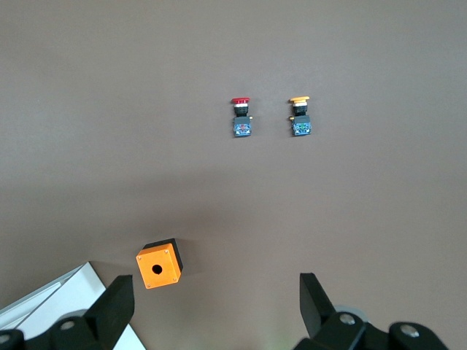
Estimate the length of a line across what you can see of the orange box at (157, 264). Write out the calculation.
Actual size ≈ 8.6 cm
Endpoints: (140, 269), (180, 258)
Apparent size = √((180 − 140)² + (269 − 258)²) = 41 px
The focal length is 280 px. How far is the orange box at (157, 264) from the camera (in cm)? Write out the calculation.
Distance = focal length × actual size ÷ apparent size = 280 × 8.6 ÷ 41 = 58.7 cm
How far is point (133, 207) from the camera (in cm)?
63.5
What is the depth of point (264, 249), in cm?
64.7
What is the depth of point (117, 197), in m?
0.631
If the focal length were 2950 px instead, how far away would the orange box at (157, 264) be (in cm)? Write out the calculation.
Distance = focal length × actual size ÷ apparent size = 2950 × 8.6 ÷ 41 = 618.8 cm
